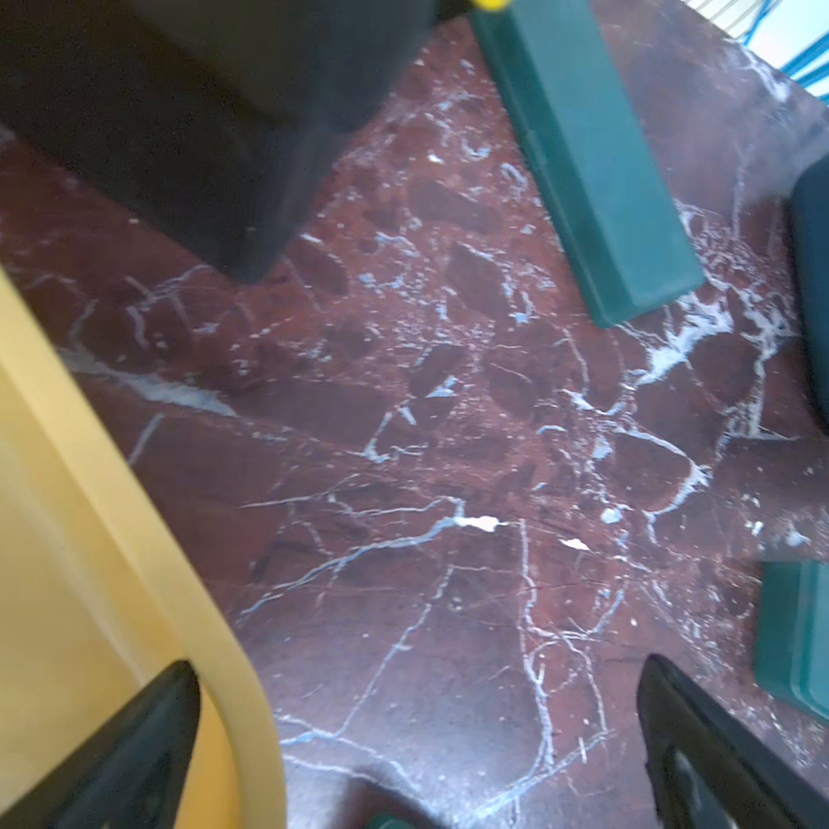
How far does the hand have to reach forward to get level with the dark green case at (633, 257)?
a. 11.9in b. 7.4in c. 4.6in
b

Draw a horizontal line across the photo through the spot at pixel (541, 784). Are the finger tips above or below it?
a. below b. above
b

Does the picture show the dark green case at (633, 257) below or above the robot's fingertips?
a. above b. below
a

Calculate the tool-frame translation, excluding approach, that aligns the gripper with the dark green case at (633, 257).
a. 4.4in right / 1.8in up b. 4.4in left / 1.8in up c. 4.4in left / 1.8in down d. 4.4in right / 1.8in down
a

